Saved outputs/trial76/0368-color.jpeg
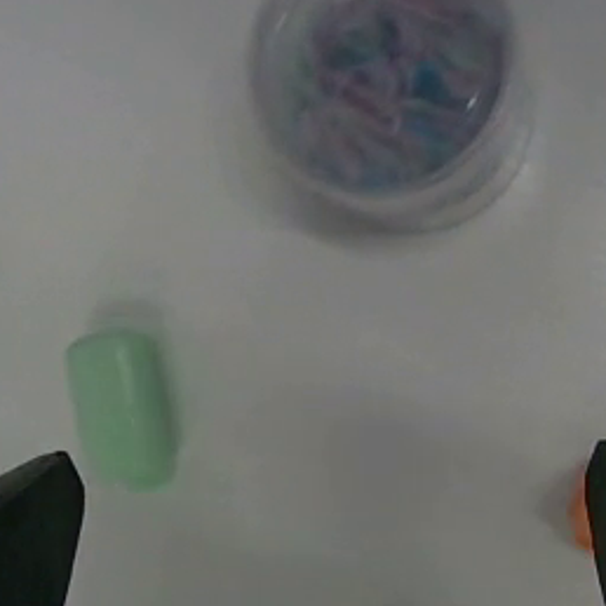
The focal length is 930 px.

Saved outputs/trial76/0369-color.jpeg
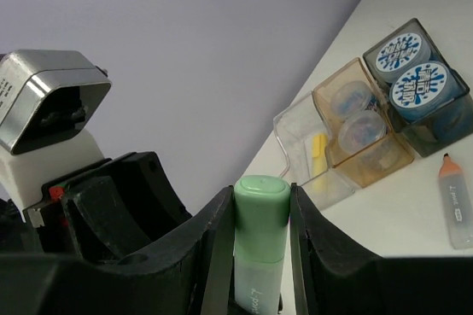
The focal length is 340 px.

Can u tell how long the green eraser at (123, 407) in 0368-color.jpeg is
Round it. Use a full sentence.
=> The estimate for the length of the green eraser at (123, 407) in 0368-color.jpeg is 0.04 m.
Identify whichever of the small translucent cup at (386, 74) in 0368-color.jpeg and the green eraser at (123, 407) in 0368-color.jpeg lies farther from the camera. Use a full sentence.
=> Of the small translucent cup at (386, 74) in 0368-color.jpeg and the green eraser at (123, 407) in 0368-color.jpeg, the one farther from the camera is the green eraser.
